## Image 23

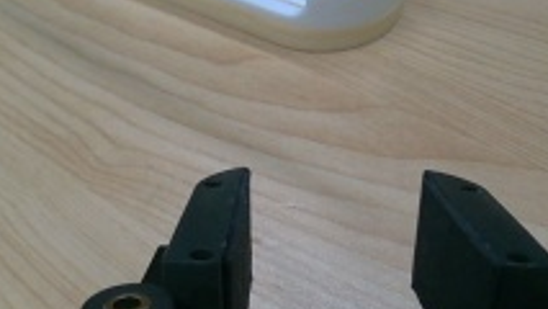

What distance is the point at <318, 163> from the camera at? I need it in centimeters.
17.9

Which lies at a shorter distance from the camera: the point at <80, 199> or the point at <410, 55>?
point at <80, 199>

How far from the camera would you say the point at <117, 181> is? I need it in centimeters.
18.0

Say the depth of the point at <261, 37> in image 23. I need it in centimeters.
22.8

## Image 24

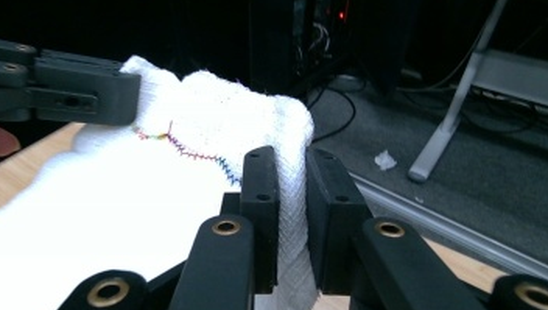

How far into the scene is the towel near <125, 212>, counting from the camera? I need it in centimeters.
12.2

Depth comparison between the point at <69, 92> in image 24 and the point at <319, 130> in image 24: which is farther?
point at <319, 130> in image 24

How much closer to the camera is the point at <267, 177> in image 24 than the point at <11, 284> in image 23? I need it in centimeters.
7.1

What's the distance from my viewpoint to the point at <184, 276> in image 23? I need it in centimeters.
7.2

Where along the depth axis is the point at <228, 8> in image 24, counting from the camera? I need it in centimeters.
142.0

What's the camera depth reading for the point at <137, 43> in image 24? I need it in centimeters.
122.7

